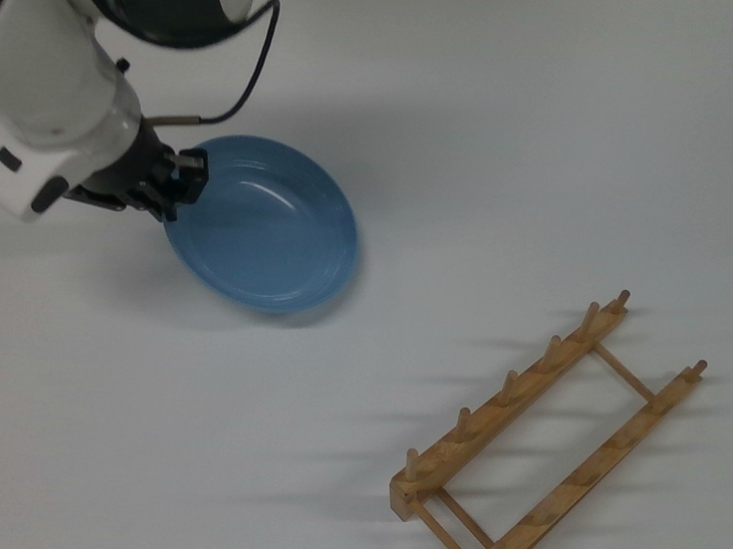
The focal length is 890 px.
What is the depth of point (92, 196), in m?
0.780
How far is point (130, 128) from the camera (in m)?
0.657
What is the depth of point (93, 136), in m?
0.628
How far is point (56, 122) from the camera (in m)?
0.601
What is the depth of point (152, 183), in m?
0.756
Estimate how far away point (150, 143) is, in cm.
71.0
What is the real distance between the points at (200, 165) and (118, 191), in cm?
7.7
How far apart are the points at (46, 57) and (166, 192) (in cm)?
26.3
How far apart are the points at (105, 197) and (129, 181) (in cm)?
9.3
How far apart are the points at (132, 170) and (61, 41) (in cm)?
15.9
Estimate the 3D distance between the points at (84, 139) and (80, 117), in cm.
1.9
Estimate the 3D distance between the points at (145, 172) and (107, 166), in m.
0.038
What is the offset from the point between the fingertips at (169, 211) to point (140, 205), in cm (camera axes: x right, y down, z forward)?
-1.2, 0.0, -4.9
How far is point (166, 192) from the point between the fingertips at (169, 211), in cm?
5.3
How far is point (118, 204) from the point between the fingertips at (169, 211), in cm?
6.3
